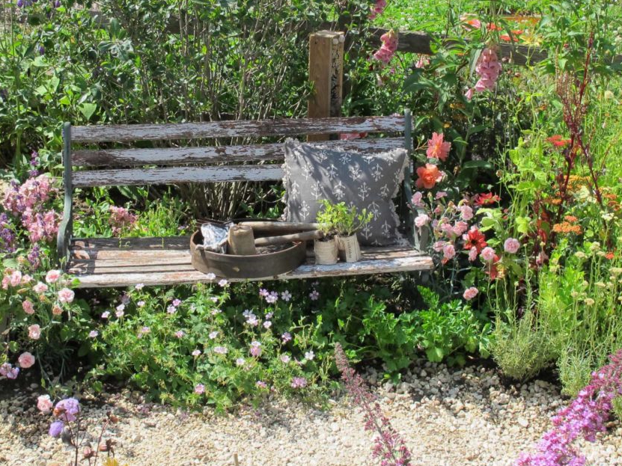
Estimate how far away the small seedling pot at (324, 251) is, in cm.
387.7
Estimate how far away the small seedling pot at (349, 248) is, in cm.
388.7
